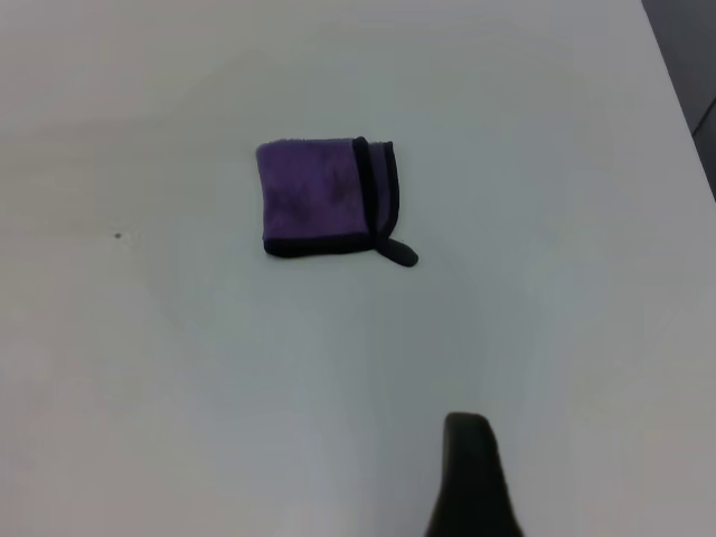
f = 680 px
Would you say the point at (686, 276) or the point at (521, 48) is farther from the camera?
the point at (521, 48)
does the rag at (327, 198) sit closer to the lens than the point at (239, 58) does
yes
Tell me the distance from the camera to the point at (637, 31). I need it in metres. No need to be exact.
0.70 meters
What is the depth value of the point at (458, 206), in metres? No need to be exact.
0.59 meters
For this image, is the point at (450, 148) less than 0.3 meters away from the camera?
no
